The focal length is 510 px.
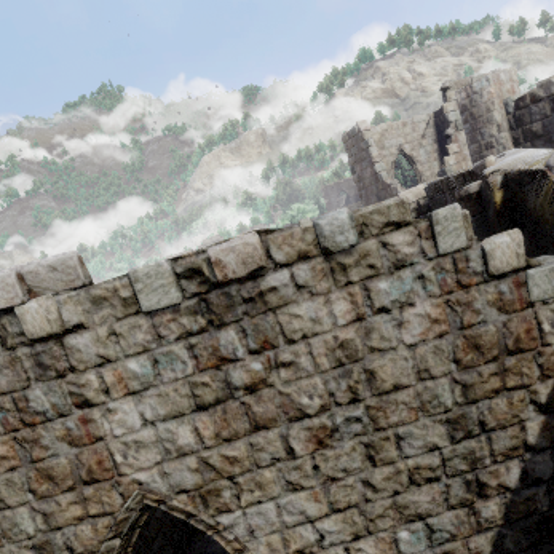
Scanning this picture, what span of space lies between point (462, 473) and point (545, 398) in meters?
1.29

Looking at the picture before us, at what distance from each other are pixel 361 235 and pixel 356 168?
22401 millimetres

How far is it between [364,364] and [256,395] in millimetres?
1254

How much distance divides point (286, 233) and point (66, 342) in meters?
2.62

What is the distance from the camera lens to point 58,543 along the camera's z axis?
18.7 feet

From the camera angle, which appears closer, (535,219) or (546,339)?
(546,339)

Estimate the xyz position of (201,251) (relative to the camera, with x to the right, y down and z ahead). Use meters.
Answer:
(-0.76, -0.22, 5.55)

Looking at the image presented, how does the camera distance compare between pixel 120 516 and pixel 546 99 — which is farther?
pixel 546 99

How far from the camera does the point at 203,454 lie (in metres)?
5.61

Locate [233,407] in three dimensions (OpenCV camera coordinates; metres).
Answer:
(-0.47, 1.48, 5.59)

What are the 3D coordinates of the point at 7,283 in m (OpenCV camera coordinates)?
(-2.72, 0.12, 5.53)

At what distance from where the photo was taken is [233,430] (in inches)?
220

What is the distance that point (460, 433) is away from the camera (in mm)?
5551

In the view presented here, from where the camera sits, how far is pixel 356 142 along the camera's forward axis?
26525 mm

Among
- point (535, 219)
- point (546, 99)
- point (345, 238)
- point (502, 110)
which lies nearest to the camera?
point (345, 238)

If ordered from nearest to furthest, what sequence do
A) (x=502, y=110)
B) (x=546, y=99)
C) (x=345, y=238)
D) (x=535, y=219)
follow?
(x=345, y=238) → (x=535, y=219) → (x=546, y=99) → (x=502, y=110)

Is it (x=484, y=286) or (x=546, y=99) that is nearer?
(x=484, y=286)

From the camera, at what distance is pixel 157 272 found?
5.48 m

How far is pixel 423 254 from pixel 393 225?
45 centimetres

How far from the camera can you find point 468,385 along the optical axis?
550 centimetres

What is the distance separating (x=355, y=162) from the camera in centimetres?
2709

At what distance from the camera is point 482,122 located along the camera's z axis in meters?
16.2

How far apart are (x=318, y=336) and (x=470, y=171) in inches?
288
